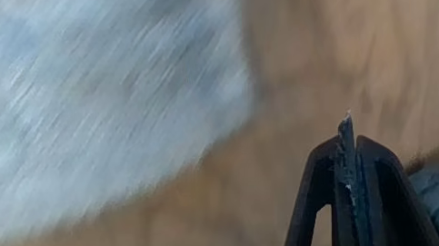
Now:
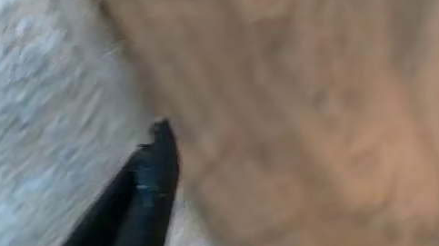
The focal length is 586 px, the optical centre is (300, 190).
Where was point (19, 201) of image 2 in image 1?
out of view
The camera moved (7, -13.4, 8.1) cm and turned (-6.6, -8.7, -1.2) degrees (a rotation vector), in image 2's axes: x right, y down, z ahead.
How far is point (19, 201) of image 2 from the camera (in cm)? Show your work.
Match in image 1: out of view, so can't triangulate
Depth ≈ 20.5 cm
